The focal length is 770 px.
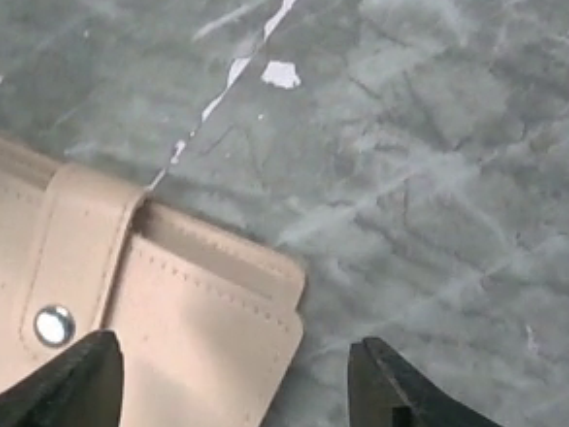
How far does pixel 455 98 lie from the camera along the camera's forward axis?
0.587 feet

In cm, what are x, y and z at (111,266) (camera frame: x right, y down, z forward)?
(-3.9, 1.2, 17.2)

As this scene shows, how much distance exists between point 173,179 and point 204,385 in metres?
0.051

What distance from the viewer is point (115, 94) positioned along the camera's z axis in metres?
0.190

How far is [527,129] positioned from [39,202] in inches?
4.45

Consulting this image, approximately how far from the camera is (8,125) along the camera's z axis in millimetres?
194

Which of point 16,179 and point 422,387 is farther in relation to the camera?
point 16,179

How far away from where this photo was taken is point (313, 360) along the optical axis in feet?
0.613

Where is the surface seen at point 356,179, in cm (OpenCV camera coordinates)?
(1.7, -0.8, 18.3)

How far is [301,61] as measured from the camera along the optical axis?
183 millimetres

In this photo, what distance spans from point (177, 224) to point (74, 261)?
0.087 ft

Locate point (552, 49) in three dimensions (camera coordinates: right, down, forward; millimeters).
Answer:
(60, -37, 176)

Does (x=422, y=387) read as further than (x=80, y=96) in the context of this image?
No

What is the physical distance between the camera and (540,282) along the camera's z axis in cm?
17.9

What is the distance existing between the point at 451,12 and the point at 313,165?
0.154ft

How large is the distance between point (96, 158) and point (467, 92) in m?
0.091

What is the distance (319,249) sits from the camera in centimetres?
18.5

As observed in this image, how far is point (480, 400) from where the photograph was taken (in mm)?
182

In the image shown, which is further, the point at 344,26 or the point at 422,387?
the point at 344,26

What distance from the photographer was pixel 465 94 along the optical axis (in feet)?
0.586
